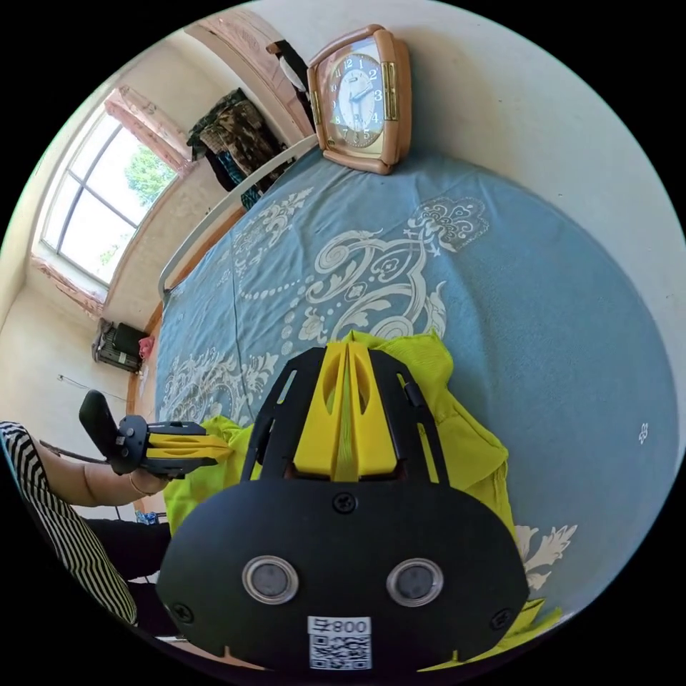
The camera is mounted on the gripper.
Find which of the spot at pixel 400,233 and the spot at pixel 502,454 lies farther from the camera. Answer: The spot at pixel 400,233
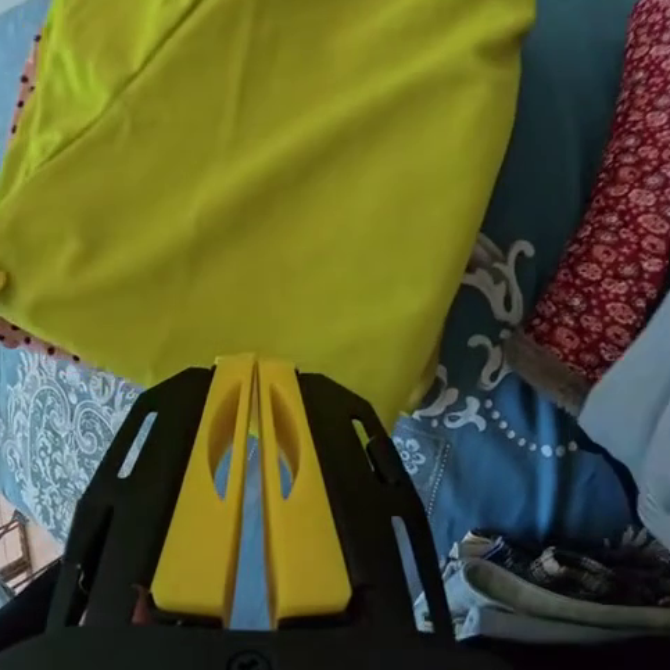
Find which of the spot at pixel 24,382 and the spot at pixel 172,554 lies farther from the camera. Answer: The spot at pixel 24,382
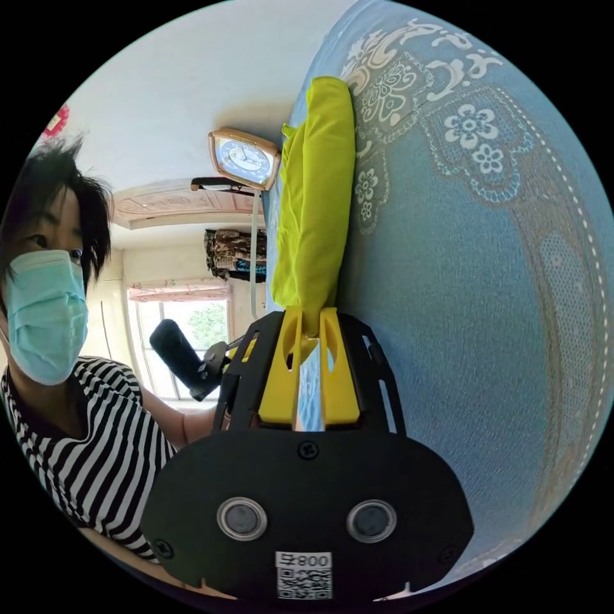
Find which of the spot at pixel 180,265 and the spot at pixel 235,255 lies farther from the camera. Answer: The spot at pixel 180,265
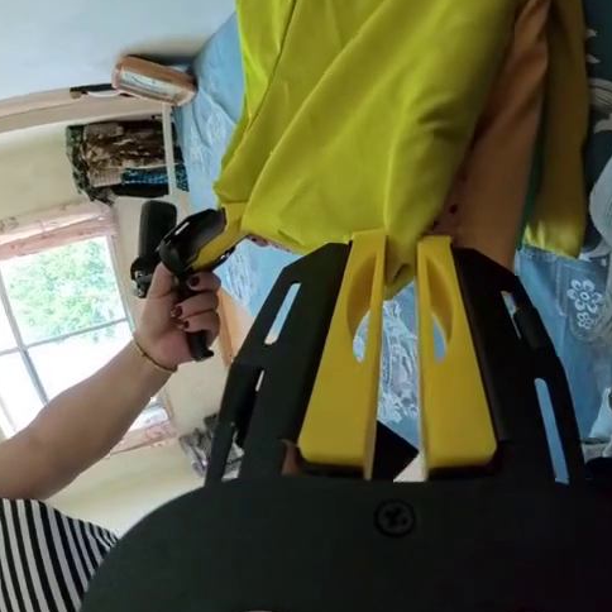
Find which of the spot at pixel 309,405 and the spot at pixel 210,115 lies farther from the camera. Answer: The spot at pixel 210,115
